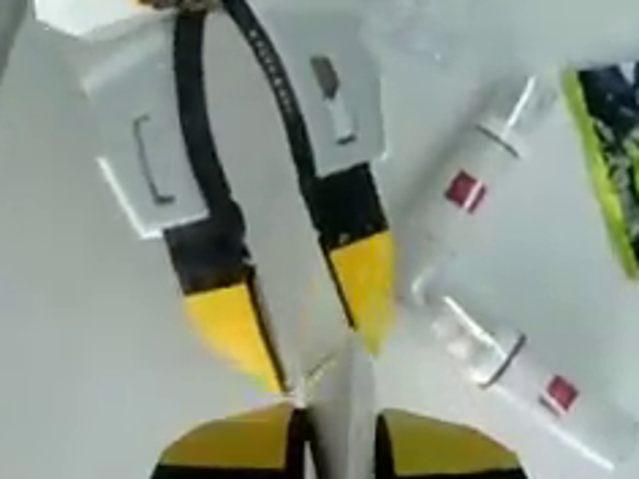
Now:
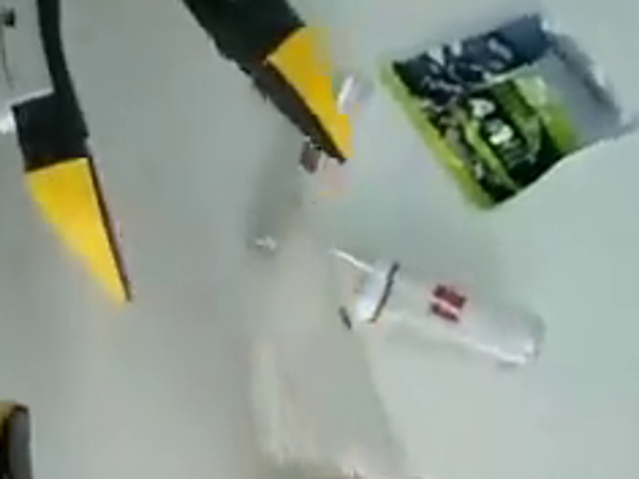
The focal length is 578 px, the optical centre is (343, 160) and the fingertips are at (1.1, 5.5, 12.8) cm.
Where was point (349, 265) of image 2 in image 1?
[472, 334]
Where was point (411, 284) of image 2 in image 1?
[529, 370]
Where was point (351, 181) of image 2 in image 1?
[501, 218]
